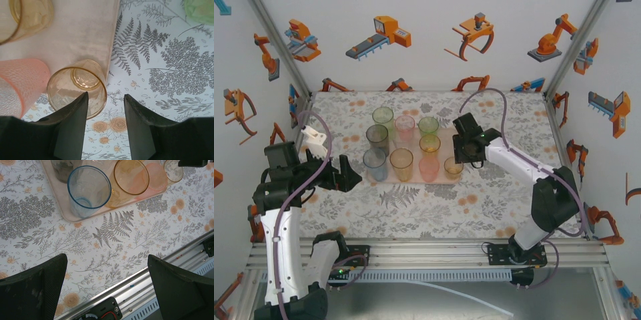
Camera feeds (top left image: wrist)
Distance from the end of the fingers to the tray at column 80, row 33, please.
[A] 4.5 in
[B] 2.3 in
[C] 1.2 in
A
